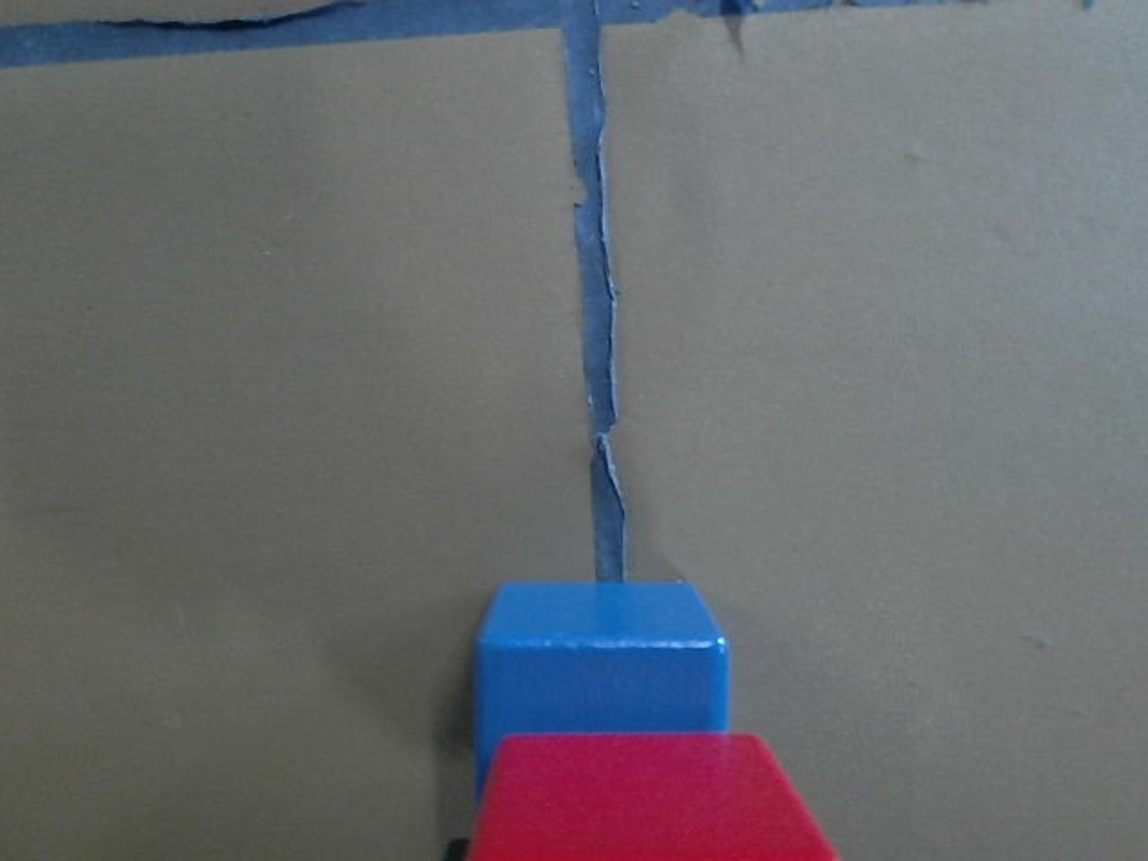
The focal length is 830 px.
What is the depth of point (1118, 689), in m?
0.214
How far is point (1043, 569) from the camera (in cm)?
21.2
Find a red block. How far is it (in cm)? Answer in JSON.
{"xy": [700, 797], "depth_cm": 13.1}
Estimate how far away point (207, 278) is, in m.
0.206
